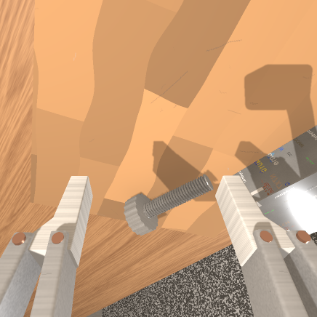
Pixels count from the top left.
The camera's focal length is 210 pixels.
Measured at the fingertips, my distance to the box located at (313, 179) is 6.9 inches.
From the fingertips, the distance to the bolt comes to 5.9 inches.
